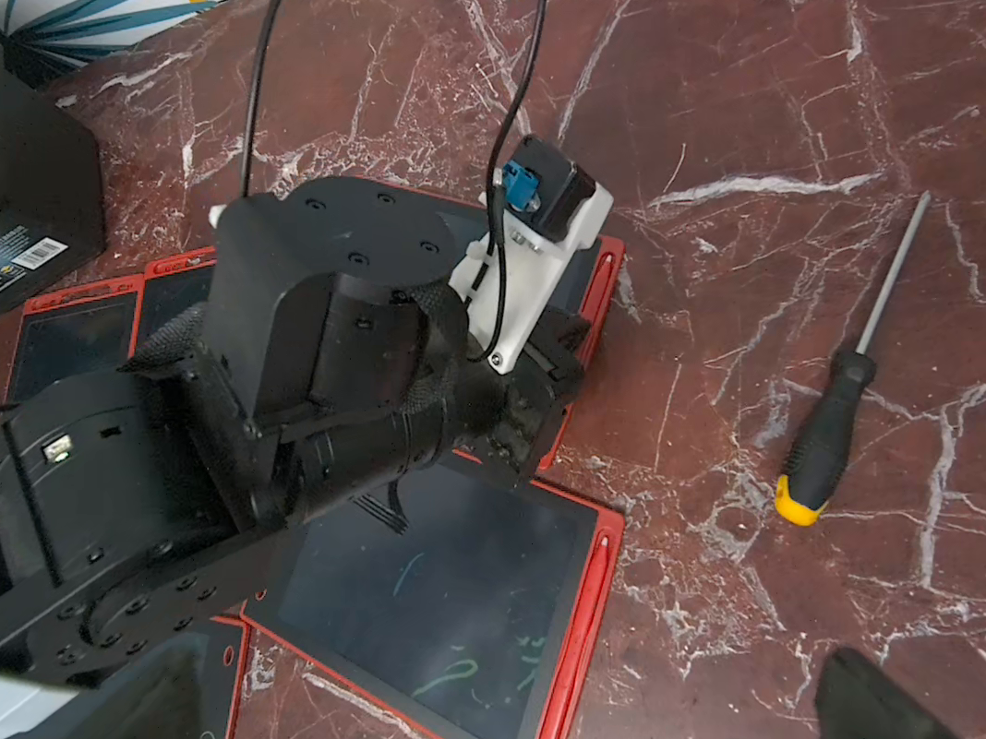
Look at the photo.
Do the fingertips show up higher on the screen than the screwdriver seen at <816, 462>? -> Nope.
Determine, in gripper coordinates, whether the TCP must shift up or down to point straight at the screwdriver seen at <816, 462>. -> Down.
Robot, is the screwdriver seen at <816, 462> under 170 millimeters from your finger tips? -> Nope.
